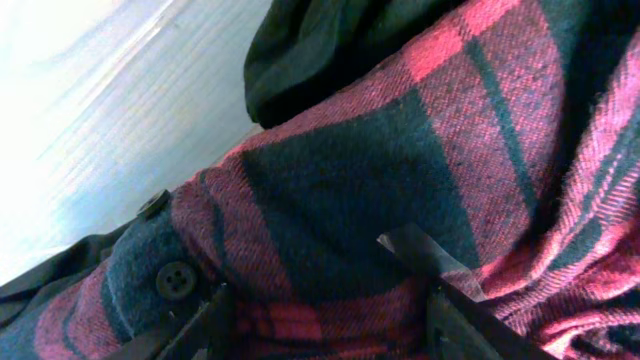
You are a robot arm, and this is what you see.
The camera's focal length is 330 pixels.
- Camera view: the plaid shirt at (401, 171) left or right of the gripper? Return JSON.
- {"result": "right"}
